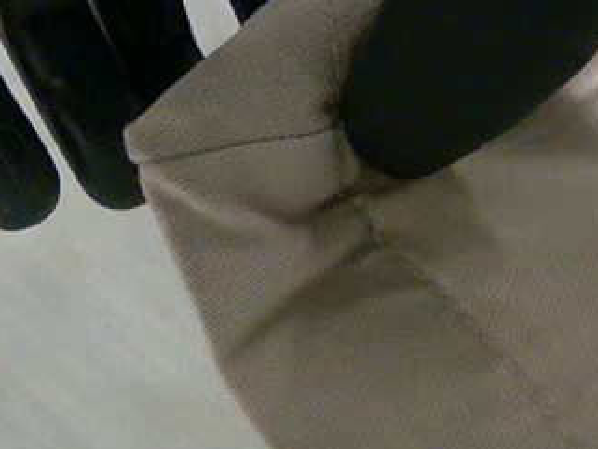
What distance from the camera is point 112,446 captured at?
0.527 meters

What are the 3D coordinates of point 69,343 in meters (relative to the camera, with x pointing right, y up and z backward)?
(-0.172, -0.090, -0.532)

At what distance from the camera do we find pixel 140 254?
0.558 meters

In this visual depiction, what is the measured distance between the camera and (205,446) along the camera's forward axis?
1.786 ft

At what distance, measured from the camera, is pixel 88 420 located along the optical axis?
0.526 metres

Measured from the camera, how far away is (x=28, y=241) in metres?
0.538

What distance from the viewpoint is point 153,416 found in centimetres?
53.9

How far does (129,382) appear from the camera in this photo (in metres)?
0.538

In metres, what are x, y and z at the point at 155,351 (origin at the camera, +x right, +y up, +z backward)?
(-0.109, -0.096, -0.547)

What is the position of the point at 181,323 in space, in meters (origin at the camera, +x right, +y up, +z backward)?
(-0.091, -0.076, -0.556)

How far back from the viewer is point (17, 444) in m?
0.510

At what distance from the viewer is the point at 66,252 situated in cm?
54.4
